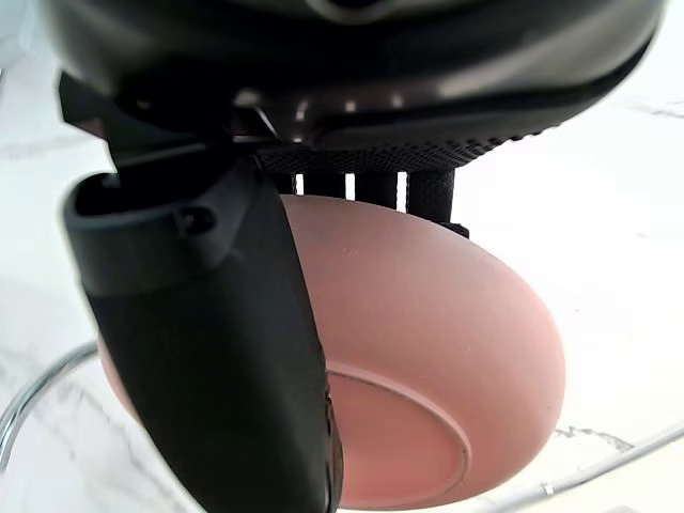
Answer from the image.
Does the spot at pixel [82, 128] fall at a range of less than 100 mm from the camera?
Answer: Yep.
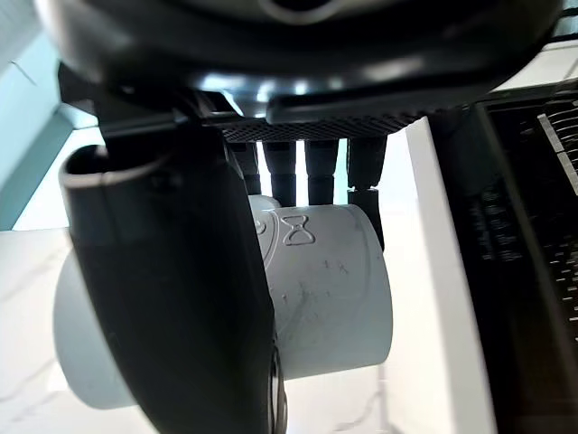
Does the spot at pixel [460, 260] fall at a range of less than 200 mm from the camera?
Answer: Nope.
